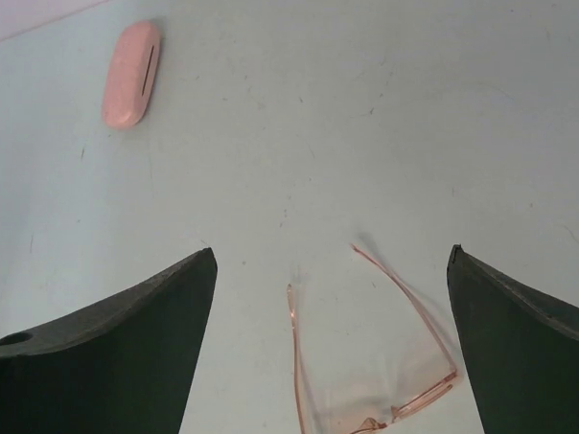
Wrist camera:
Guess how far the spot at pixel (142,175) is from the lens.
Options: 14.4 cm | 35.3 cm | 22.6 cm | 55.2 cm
55.2 cm
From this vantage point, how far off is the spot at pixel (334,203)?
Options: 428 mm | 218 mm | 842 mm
428 mm
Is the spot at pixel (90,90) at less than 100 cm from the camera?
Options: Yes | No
Yes
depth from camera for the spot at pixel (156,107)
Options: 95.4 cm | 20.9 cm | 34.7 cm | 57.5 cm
57.5 cm
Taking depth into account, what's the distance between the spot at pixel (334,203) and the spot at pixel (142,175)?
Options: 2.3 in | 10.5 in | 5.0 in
10.5 in
